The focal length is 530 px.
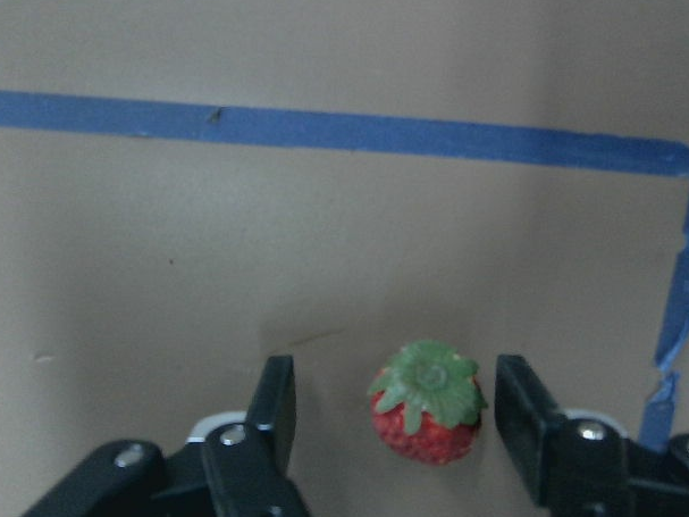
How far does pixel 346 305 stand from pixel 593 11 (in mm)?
104

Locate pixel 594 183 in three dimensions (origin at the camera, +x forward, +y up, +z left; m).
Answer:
(0.147, 0.021, -0.070)

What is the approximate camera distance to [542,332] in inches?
6.16

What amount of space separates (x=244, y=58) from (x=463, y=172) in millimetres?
67

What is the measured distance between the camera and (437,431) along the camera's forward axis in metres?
0.141

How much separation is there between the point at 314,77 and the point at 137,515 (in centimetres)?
11.0

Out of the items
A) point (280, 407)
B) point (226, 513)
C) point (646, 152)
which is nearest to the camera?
point (226, 513)

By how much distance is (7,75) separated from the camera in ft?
0.480

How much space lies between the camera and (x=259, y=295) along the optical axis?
0.516ft

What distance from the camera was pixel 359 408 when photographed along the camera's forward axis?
0.164 metres

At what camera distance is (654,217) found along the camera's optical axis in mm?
148

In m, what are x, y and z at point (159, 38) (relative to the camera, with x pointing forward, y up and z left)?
(0.143, 0.059, 0.049)

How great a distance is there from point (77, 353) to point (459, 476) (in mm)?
124

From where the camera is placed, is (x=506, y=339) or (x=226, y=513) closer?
(x=226, y=513)

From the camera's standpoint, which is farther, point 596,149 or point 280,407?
point 596,149

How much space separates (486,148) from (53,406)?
0.498 ft

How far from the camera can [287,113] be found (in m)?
0.146

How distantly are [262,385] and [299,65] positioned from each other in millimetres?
85

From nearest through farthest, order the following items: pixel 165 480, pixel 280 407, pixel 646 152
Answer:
pixel 165 480 → pixel 280 407 → pixel 646 152

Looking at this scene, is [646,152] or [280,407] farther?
[646,152]

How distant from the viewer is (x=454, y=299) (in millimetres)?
155

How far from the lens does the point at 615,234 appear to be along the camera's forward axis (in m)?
0.150

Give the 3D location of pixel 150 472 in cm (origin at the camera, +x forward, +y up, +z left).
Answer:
(10.0, -4.0, 3.6)
